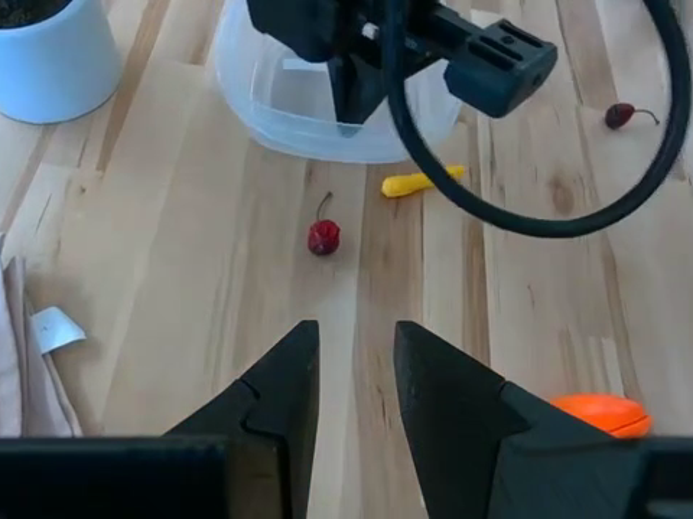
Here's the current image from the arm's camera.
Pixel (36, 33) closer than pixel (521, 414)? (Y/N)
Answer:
N
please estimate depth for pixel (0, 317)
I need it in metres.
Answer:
Pixel (0, 317) has a depth from the camera of 0.24 m.
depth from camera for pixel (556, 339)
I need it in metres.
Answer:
From the viewpoint of this photo, pixel (556, 339) is 0.31 m away.
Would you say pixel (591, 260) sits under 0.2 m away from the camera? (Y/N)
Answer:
N
